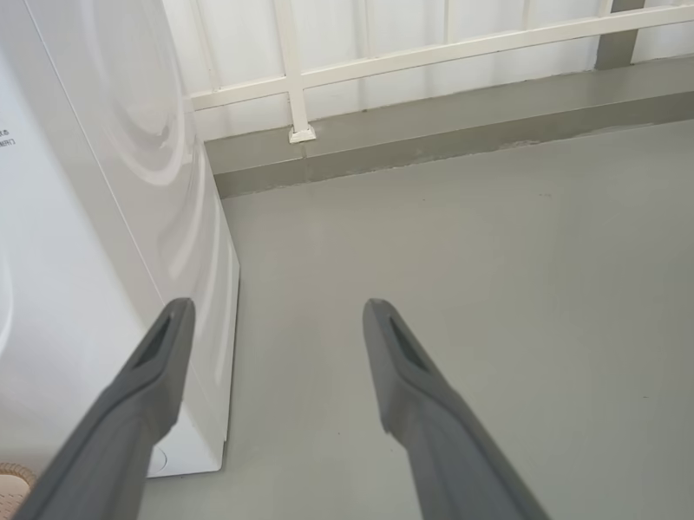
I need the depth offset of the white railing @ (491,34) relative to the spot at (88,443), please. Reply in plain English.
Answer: About 99.1 cm.
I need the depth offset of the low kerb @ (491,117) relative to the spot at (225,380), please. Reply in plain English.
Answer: About 49.5 cm.
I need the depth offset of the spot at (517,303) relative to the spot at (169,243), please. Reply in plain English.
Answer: About 28.3 cm.
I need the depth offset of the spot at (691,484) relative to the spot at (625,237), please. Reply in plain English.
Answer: About -31.4 cm.
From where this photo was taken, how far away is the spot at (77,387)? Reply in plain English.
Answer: Somewhere near 36.3 cm.
